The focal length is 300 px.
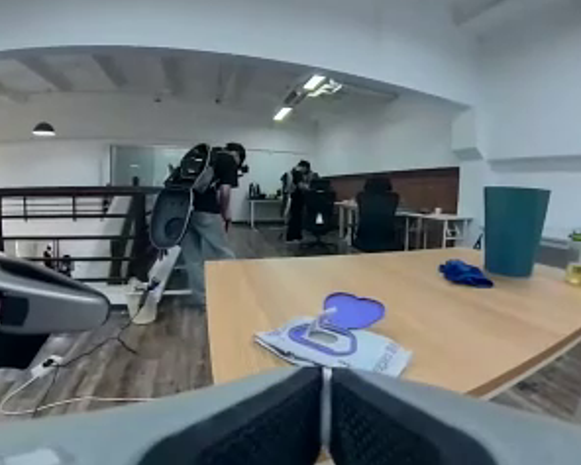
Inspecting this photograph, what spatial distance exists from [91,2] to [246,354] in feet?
9.442

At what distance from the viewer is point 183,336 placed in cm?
194.1

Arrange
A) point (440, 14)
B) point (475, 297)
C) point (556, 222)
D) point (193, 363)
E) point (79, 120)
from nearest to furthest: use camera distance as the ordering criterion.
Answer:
point (475, 297)
point (193, 363)
point (556, 222)
point (440, 14)
point (79, 120)

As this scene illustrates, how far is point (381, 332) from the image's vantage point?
48.2 cm

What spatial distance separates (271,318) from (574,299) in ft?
2.431

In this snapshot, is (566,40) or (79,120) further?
(79,120)

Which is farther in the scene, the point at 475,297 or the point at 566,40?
the point at 566,40

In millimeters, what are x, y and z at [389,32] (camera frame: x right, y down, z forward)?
(960, -2045, 2522)

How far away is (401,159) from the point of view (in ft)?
15.143

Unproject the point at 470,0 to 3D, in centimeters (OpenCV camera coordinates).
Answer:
(197.3, -266.4, 243.1)

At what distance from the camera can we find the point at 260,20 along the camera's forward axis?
2183 mm

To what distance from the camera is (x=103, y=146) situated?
199.47 inches

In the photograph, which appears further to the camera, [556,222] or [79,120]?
[79,120]

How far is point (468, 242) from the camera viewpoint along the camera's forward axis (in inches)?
130.40

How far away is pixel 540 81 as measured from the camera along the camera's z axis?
85.35 inches

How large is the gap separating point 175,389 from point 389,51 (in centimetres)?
325.4

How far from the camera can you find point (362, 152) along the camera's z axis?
18.078 feet

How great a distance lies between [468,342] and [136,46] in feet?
8.861

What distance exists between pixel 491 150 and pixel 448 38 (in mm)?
1438

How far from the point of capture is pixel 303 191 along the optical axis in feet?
14.809

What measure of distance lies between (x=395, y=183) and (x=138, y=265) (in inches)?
161.81

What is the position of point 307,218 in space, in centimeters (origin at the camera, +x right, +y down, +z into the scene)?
(25.1, -20.8, 449.6)

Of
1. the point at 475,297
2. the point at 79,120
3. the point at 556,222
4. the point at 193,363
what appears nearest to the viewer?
the point at 475,297
